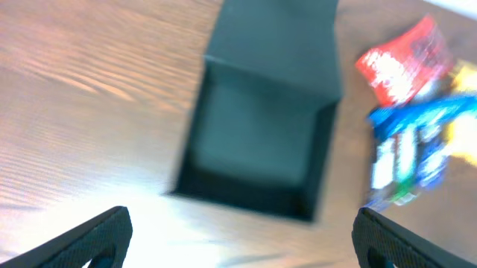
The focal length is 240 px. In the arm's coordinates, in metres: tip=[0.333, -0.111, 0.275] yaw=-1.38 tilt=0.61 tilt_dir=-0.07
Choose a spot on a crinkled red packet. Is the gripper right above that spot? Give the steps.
Crinkled red packet: pixel (410, 62)
Spot straight below the gripper: (207, 179)
Gap right in the picture ~ 0.328 m
Gap up in the picture ~ 0.196 m
Picture right, in the arm's axes = (cos(yaw), sin(yaw)) = (cos(-1.38), sin(-1.38)) = (0.190, -0.982)
Picture up, in the arm's axes = (-sin(yaw), cos(yaw)) = (0.982, 0.190)
Move = gap right * picture right + gap up * picture up = 0.328 * (0.190, -0.982) + 0.196 * (0.982, 0.190) = (0.255, -0.285) m
Target = tip + move = (0.333, -0.111) + (0.255, -0.285) = (0.588, -0.396) m
Length of the move = sqrt(0.255**2 + (-0.285)**2) = 0.382 m
Lined up (within 0.02 m)? 0.382 >= 0.02, so no
